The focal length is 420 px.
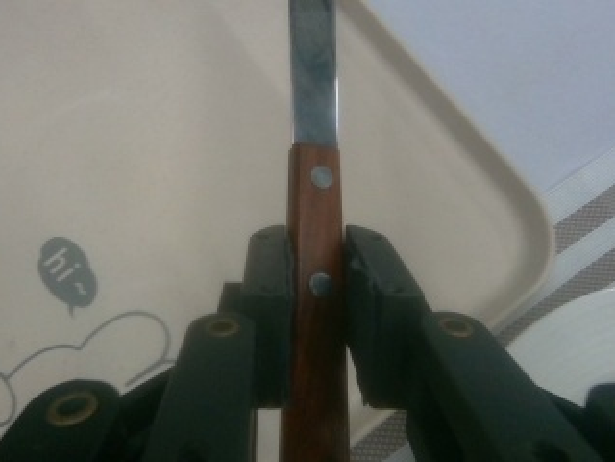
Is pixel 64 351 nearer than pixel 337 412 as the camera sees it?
No

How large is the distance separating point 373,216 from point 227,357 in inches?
5.38

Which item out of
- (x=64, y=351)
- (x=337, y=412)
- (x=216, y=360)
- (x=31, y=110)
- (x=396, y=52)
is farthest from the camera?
(x=396, y=52)

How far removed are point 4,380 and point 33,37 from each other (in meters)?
0.158

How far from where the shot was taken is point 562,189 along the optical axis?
0.695ft

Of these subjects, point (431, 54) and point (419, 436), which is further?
point (431, 54)

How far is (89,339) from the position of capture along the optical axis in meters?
0.158

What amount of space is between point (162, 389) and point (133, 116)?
15.6 cm

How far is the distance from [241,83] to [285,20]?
0.046 metres

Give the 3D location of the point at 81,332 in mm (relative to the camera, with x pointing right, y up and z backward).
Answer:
(-89, -40, -158)

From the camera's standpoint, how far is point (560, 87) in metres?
0.231

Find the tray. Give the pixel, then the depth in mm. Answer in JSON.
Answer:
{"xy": [64, 145], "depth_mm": 179}

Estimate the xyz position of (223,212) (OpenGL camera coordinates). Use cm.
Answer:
(-3.7, 0.8, -18.0)

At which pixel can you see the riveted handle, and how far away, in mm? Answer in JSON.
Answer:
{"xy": [314, 289], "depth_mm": 89}

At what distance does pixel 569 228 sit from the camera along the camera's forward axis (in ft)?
0.673

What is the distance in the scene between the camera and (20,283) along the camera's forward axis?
0.160 metres

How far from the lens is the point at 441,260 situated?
18.8 centimetres

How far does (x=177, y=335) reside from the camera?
163 mm

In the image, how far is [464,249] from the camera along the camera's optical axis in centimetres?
19.1
